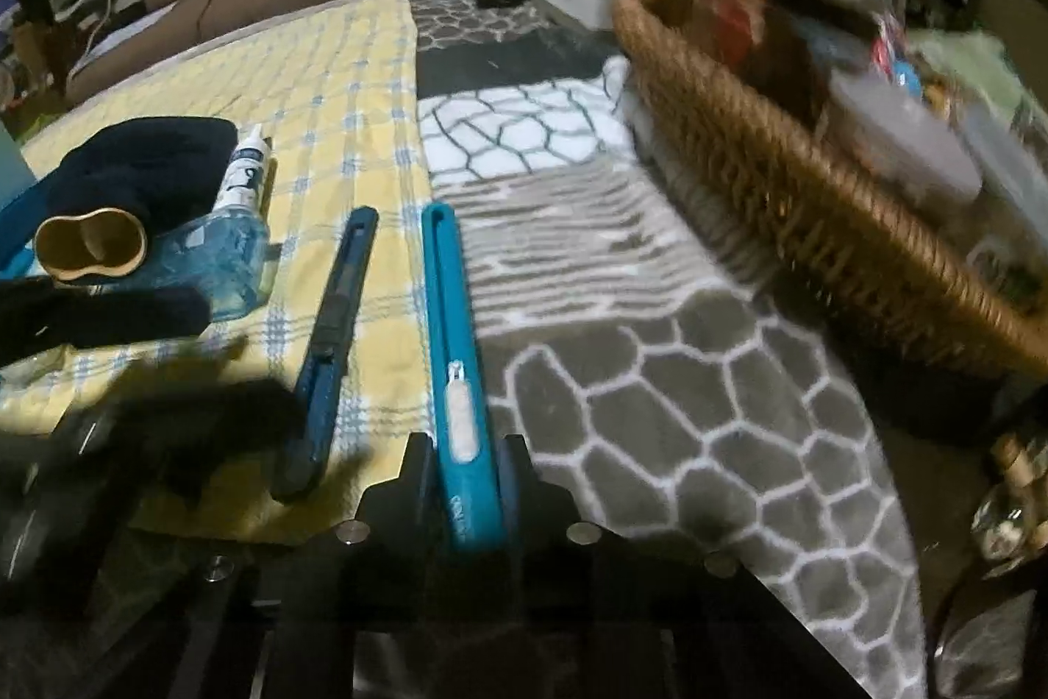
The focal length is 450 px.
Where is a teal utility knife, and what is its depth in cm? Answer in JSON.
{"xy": [451, 355], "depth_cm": 14.0}
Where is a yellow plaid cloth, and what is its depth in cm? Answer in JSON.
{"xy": [339, 83], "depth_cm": 28.2}
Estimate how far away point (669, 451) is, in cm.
12.4
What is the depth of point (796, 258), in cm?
13.1
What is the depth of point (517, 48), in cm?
29.8
